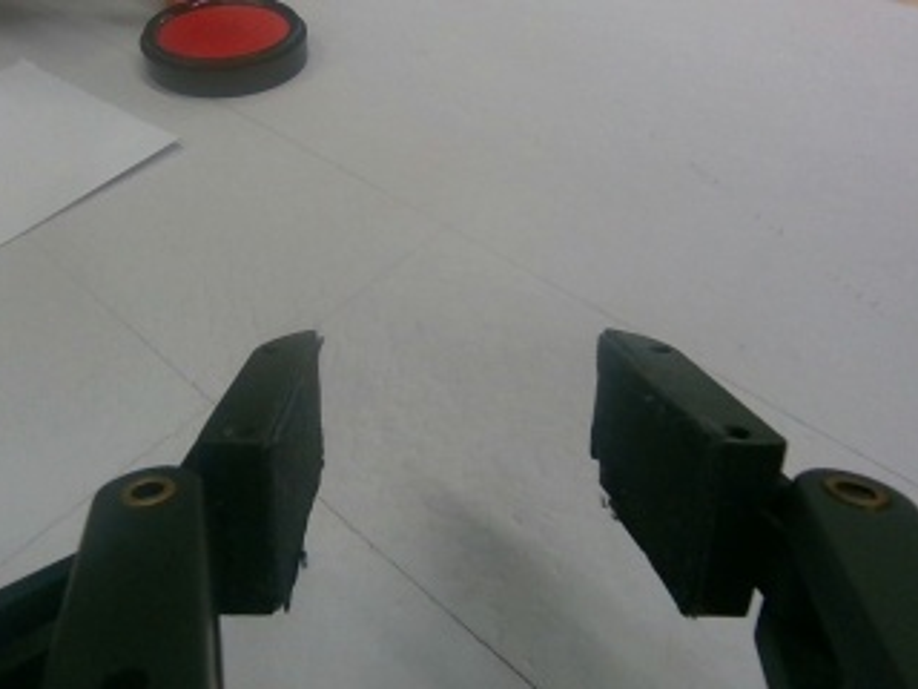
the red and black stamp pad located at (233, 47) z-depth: 0.25 m
